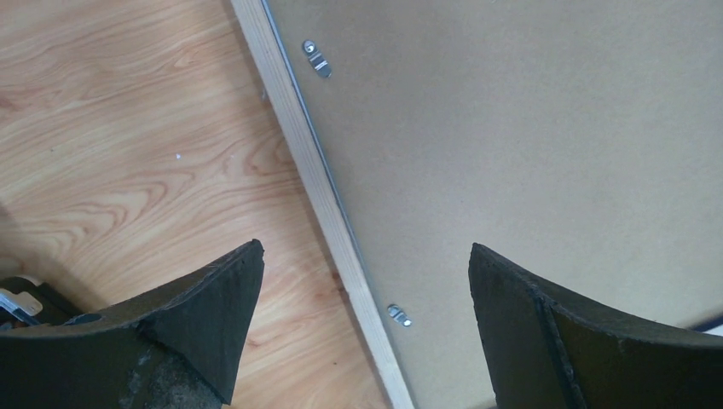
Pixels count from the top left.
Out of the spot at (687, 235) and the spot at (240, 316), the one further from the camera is the spot at (687, 235).
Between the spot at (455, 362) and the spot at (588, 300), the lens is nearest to the spot at (588, 300).
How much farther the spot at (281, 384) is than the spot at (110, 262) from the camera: 0.043 m.
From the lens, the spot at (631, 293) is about 0.303 m away.
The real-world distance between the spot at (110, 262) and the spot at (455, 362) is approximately 0.261 m.
